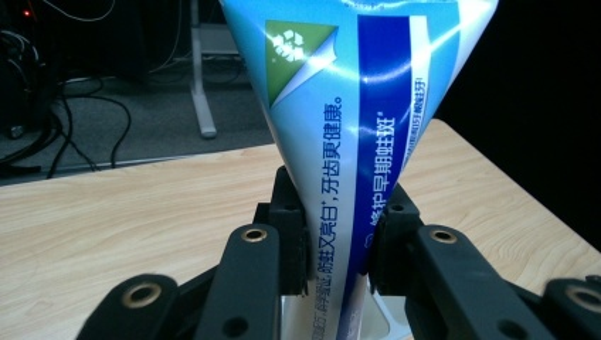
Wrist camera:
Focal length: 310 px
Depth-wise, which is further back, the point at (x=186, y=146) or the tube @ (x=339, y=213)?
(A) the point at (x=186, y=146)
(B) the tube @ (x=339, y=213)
A
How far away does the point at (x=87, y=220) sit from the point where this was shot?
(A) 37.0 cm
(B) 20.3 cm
A
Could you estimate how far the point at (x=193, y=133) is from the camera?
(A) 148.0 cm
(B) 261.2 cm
A
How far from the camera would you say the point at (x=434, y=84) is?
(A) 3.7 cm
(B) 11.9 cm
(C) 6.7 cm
C
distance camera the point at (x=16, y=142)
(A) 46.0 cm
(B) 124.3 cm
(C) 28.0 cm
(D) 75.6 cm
B
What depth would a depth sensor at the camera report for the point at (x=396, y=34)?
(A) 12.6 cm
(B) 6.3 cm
B
